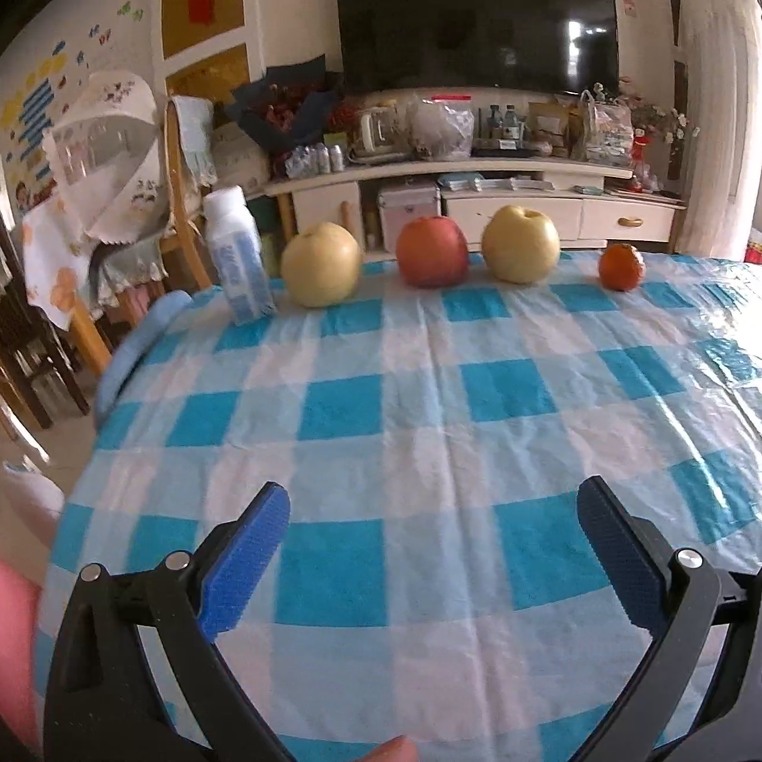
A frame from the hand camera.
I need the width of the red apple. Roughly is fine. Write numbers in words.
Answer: sixty-nine millimetres
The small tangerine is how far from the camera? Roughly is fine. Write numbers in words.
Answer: three hundred eighteen millimetres
